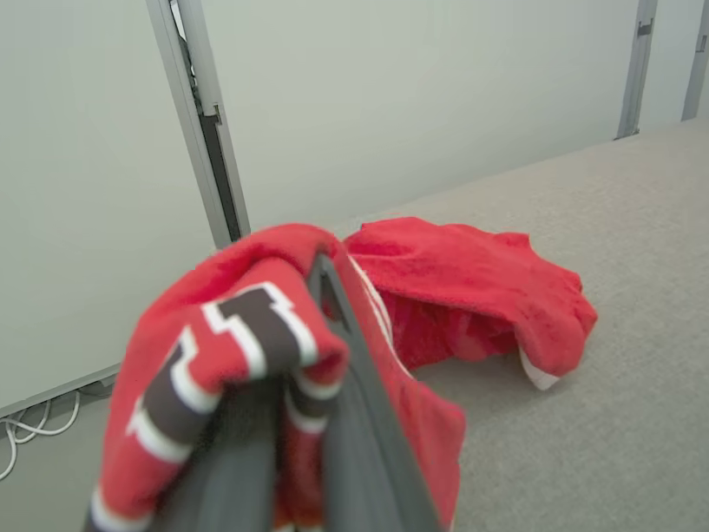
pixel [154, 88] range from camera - 24.1 in
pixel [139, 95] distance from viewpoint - 23.8 in
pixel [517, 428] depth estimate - 10.7 in
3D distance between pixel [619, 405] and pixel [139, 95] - 27.0 in
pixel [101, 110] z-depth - 23.1 in
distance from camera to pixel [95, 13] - 21.0 in
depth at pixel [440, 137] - 36.0 in
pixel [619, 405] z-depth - 11.0 in
